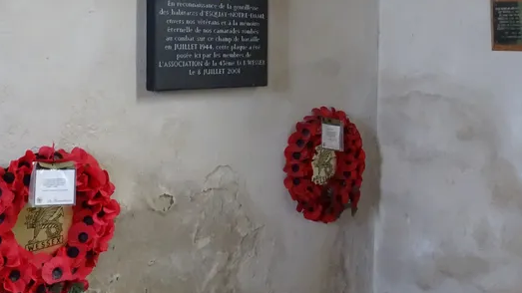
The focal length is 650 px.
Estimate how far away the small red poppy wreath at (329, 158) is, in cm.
219.9
